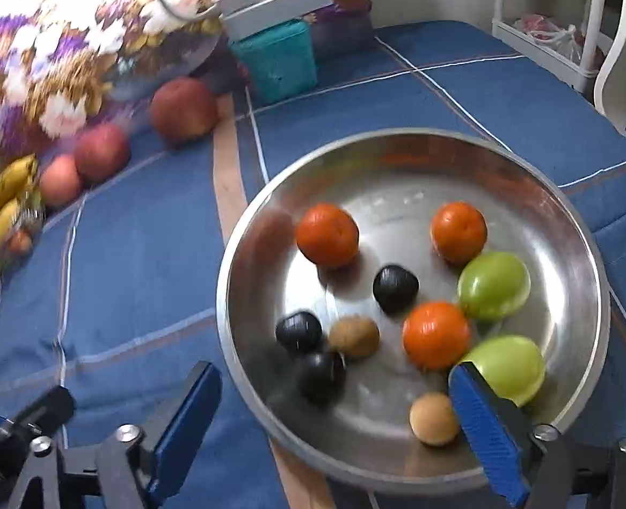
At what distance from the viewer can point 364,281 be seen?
0.208 metres

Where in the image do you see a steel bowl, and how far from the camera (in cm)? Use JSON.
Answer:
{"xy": [388, 144], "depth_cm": 23.1}

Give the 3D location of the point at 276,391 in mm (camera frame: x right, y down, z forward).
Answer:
(-20, 73, 164)

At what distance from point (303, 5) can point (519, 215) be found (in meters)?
0.292

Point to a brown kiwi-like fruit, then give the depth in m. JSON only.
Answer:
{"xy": [355, 335], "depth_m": 0.172}

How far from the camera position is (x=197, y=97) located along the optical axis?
310 millimetres

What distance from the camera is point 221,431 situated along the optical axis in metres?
0.173

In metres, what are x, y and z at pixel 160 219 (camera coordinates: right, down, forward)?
(-0.140, -0.033, 0.280)

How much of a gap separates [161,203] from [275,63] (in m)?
0.187

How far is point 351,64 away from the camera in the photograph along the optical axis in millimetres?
369

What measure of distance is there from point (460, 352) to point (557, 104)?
0.323 m

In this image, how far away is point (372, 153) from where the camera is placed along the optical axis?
0.769 feet

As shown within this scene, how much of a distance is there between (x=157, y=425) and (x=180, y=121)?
32.0 cm

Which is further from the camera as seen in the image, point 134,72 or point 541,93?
point 134,72

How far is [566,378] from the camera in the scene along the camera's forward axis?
126 mm

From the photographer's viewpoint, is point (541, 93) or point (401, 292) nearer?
point (401, 292)

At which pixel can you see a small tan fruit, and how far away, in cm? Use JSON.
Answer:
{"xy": [434, 419], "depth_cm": 13.7}

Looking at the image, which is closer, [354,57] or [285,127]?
[285,127]

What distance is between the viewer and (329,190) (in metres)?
0.239

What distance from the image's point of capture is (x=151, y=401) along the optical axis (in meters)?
0.192
